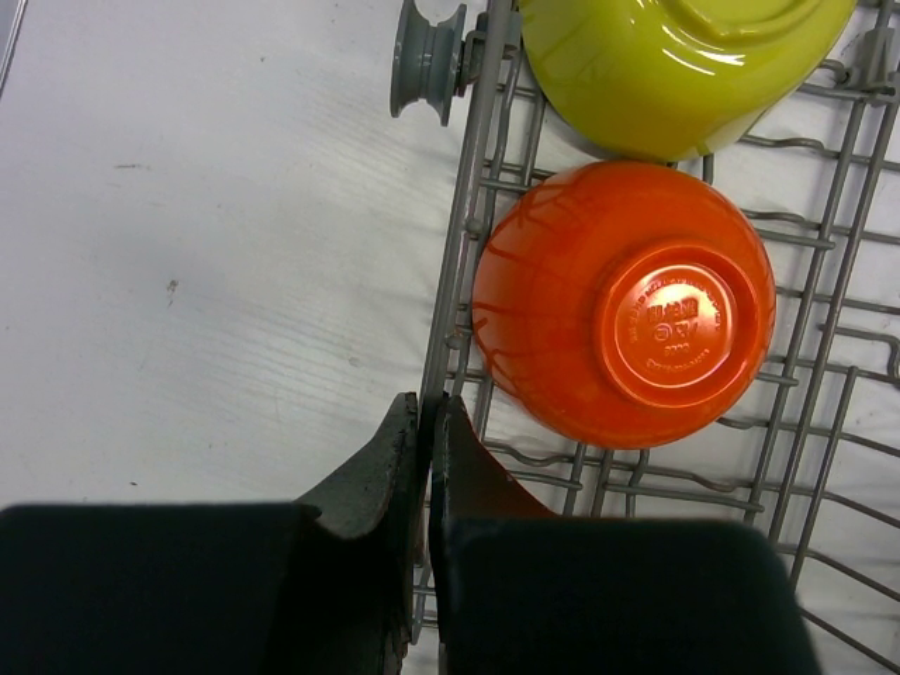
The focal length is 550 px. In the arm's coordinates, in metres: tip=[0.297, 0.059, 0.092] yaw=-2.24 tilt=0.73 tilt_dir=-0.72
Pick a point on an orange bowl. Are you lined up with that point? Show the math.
Orange bowl: at (623, 294)
Going straight down, the gripper lands at: (426, 379)
Error right in the picture ≈ 0.054 m
Error up in the picture ≈ 0.038 m
Picture right, in the arm's axes = (cos(yaw), sin(yaw)) = (cos(-2.24), sin(-2.24)) = (-0.620, -0.784)
Picture up, in the arm's axes = (-sin(yaw), cos(yaw)) = (0.784, -0.620)
Move = error right × picture right + error up × picture up = 0.054 × (-0.620, -0.784) + 0.038 × (0.784, -0.620) = (-0.004, -0.066) m
New position = tip + move = (0.297, 0.059) + (-0.004, -0.066) = (0.293, -0.007) m
Length of the move = √((-0.004)² + (-0.066)²) = 0.066 m
Lined up (within 0.02 m)? 0.066 ≥ 0.02, so no
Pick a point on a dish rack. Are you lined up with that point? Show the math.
Dish rack: at (795, 464)
Going straight down, the gripper lands at: (426, 379)
Error right in the picture ≈ 0.161 m
Error up in the picture ≈ -0.037 m
Picture right, in the arm's axes = (cos(yaw), sin(yaw)) = (cos(-2.24), sin(-2.24)) = (-0.620, -0.784)
Picture up, in the arm's axes = (-sin(yaw), cos(yaw)) = (0.784, -0.620)
Move = error right × picture right + error up × picture up = 0.161 × (-0.620, -0.784) + (-0.037) × (0.784, -0.620) = (-0.129, -0.103) m
New position = tip + move = (0.297, 0.059) + (-0.129, -0.103) = (0.168, -0.044) m
Length of the move = √((-0.129)² + (-0.103)²) = 0.165 m
Lined up (within 0.02 m)? 0.165 ≥ 0.02, so no
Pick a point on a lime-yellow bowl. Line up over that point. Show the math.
Lime-yellow bowl: at (657, 78)
Going straight down, the gripper lands at: (426, 379)
Error right in the picture ≈ 0.067 m
Error up in the picture ≈ 0.101 m
Picture right, in the arm's axes = (cos(yaw), sin(yaw)) = (cos(-2.24), sin(-2.24)) = (-0.620, -0.784)
Picture up, in the arm's axes = (-sin(yaw), cos(yaw)) = (0.784, -0.620)
Move = error right × picture right + error up × picture up = 0.067 × (-0.620, -0.784) + 0.101 × (0.784, -0.620) = (0.038, -0.115) m
New position = tip + move = (0.297, 0.059) + (0.038, -0.115) = (0.335, -0.056) m
Length of the move = √(0.038² + (-0.115)²) = 0.121 m
Lined up before the move (within 0.02 m)? 0.121 ≥ 0.02, so no
